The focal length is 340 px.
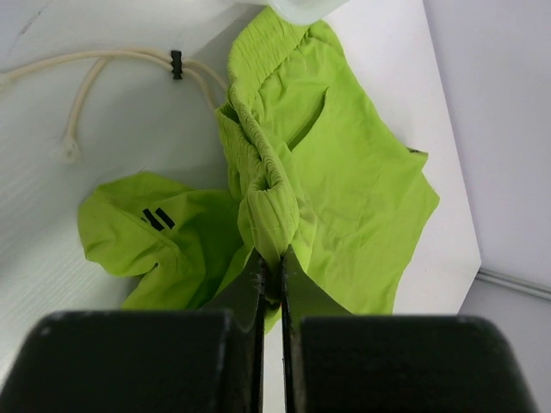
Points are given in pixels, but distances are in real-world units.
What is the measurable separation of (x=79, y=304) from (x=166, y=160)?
133 mm

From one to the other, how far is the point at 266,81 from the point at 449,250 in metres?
0.65

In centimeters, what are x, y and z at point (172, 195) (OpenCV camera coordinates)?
(-8.3, -1.0, 27.8)

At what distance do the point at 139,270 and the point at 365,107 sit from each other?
324 millimetres

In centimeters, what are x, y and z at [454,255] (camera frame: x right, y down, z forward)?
(43.1, 11.2, 79.6)

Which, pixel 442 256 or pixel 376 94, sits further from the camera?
pixel 442 256

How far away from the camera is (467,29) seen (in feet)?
1.72

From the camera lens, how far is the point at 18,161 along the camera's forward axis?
0.22 metres

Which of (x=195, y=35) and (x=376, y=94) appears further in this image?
(x=376, y=94)

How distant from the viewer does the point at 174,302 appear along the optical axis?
0.877ft

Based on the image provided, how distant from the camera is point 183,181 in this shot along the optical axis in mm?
301

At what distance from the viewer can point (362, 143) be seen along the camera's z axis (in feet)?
1.45

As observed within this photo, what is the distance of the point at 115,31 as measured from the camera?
0.850 feet

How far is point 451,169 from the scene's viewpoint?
70.1 centimetres

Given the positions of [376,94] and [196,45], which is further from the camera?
[376,94]

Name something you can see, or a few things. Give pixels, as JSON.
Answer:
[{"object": "pale cord", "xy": [102, 64]}]

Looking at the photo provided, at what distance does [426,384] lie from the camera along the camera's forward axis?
0.099ft

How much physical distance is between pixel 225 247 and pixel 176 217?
0.159 ft
